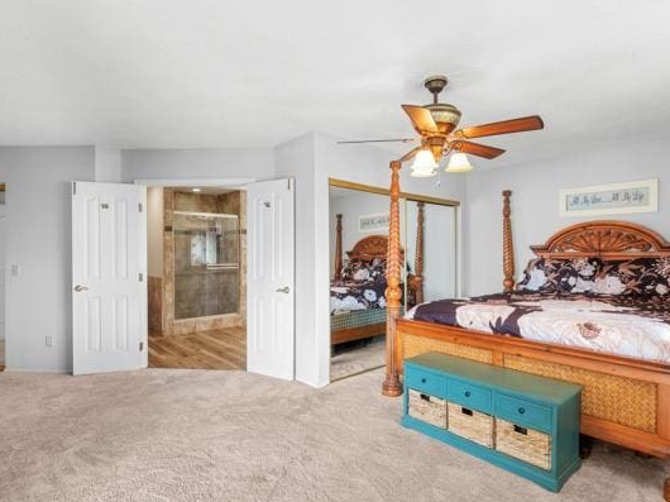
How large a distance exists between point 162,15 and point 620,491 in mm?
3378

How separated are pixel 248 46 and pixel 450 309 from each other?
2.34 meters

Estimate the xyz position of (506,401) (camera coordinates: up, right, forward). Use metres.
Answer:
(-0.87, 1.00, 2.30)

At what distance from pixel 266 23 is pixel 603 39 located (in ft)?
5.99

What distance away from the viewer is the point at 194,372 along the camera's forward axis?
428 cm

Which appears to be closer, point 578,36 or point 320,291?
point 578,36

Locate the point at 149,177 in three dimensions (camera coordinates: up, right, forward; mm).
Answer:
(806, -2031, 4501)

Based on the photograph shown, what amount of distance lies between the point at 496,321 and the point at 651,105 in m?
2.16

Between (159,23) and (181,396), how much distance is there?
2.88 meters

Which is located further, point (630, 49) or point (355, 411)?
point (355, 411)

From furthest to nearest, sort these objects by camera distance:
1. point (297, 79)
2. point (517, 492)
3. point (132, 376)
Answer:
point (132, 376)
point (297, 79)
point (517, 492)

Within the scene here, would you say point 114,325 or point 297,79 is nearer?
point 297,79

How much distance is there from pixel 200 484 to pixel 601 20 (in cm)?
319

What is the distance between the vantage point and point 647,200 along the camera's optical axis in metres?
4.05

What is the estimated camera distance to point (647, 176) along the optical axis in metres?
4.04

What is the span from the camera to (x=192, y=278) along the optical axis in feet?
20.9

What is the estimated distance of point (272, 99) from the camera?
3.07 meters

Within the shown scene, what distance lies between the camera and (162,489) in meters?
2.15

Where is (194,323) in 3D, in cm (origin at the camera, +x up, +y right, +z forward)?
(-111, -216, 627)

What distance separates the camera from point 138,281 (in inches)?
174

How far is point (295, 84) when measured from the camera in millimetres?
2802

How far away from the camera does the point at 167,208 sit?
6112 millimetres

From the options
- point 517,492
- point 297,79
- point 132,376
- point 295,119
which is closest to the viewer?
point 517,492
